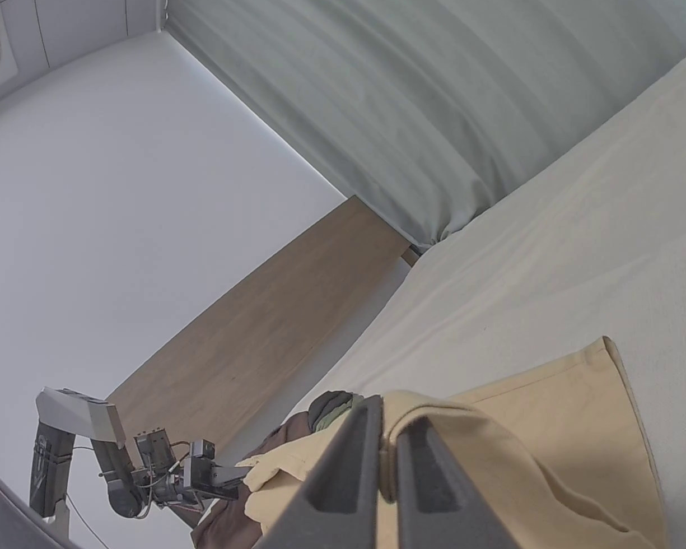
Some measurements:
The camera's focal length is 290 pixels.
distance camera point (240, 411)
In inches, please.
37.6 in
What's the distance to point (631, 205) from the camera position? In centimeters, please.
26.3 cm
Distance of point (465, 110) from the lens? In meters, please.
0.862 m
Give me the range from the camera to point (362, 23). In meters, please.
0.845 m
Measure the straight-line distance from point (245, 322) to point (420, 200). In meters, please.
0.891 m
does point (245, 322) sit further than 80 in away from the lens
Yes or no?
No
